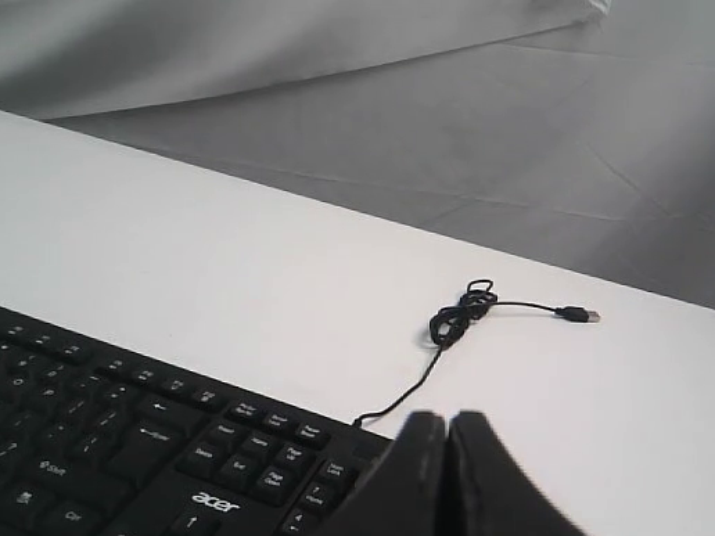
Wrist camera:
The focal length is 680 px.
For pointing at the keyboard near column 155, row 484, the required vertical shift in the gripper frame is down.
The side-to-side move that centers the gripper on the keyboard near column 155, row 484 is 132 millimeters to the left.
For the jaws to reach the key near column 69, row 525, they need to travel 156 millimeters to the left, 116 millimeters down and 143 millimeters forward.
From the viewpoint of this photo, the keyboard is 324 millimeters away.
